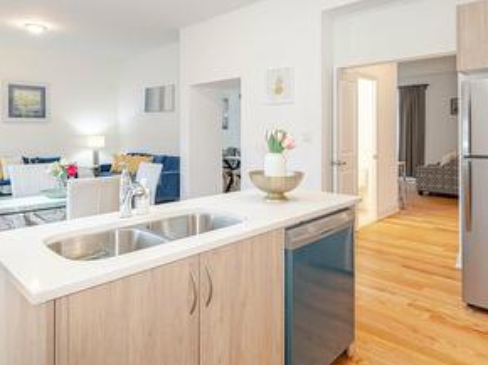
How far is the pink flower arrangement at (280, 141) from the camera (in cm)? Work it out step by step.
Opposite edges: (266, 141), (294, 141)
Physical size ≈ 15.8 cm
Apparent size = 294 − 266 = 28 px
Focal length ≈ 360 px
Distance = focal length × physical size ÷ apparent size = 360 × 15.8 ÷ 28 = 203.1 cm
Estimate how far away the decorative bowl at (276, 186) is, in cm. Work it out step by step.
Opposite edges: (249, 175), (303, 177)
Physical size ≈ 29.3 cm
Apparent size = √((303 − 249)² + (177 − 175)²) = 54 px
Distance = focal length × physical size ÷ apparent size = 360 × 29.3 ÷ 54 = 195.3 cm
